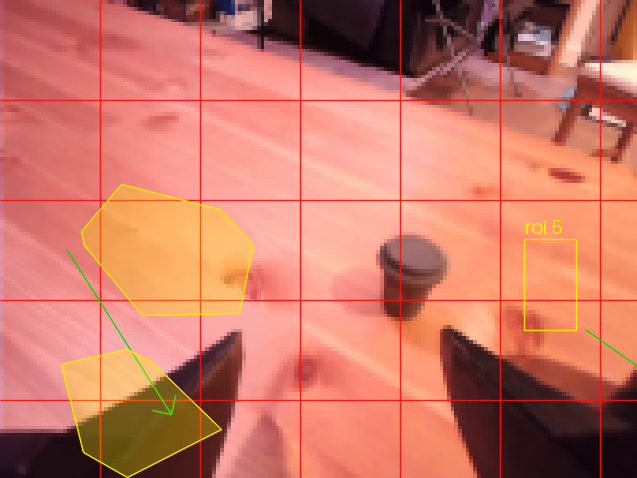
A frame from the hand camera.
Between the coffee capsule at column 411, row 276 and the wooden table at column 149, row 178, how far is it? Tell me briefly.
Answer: Estimated: 22.2 cm.
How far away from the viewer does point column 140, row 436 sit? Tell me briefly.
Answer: 7.6 cm.
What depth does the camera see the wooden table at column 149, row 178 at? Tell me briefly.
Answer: Depth: 34.5 cm.
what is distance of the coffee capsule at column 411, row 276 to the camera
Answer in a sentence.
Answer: That's 22.7 cm.
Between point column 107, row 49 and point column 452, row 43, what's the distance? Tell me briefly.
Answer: Somewhere around 221.1 cm.
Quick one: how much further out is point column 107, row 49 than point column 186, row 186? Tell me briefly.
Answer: 20.9 cm behind.
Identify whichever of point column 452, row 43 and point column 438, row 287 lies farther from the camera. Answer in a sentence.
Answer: Point column 452, row 43 is the more distant one.
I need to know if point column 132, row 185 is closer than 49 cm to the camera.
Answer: yes
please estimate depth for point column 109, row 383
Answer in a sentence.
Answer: That's 21.3 cm.
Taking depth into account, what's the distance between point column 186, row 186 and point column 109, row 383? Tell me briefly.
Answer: roughly 16.7 cm
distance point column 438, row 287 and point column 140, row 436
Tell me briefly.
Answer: Somewhere around 22.4 cm.
